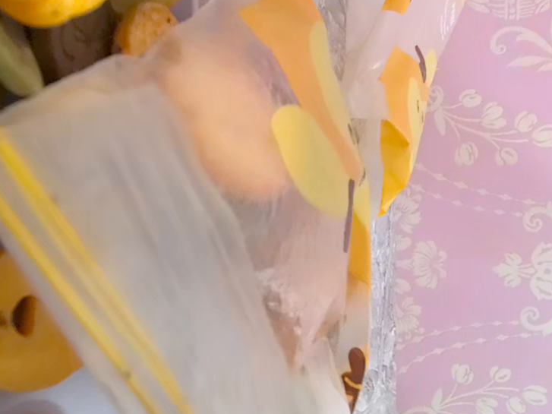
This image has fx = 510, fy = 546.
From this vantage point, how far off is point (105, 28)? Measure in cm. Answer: 11.4
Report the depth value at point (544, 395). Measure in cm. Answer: 56.2
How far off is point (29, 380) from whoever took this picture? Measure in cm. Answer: 10.1
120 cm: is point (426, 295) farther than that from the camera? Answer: No.
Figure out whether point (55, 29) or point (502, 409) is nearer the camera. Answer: point (55, 29)
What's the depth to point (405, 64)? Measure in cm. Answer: 31.1
